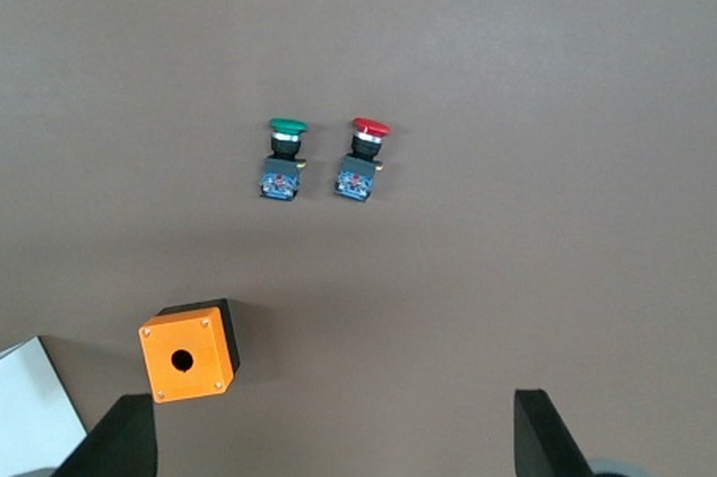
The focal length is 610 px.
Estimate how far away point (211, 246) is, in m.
0.64
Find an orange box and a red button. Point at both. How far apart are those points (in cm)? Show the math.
Orange box: pixel (188, 342), depth ≈ 58.9 cm
Red button: pixel (366, 126), depth ≈ 60.0 cm
Gap in the image plane ≈ 27.1 cm
Depth gap = 60.0 − 58.9 = 1.1 cm
Straight-line distance = √(gap in the image plane² + depth gap²) = √(27.1² + 1.1²) = 27.1 cm
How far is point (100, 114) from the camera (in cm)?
62.9
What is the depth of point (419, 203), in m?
0.63
